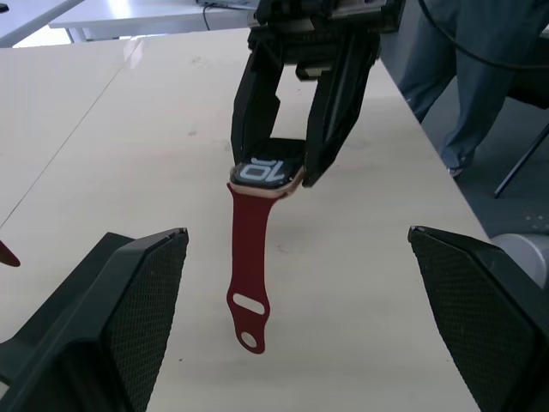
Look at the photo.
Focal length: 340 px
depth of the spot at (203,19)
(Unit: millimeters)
Approximately 864 millimeters.

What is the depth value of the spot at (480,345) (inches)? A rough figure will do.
3 inches, roughly.

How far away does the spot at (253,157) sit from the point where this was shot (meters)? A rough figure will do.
Approximately 0.18 meters.

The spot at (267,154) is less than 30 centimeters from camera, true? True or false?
True

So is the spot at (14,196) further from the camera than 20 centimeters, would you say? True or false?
True

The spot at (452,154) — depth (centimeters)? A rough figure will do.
About 113 centimeters.

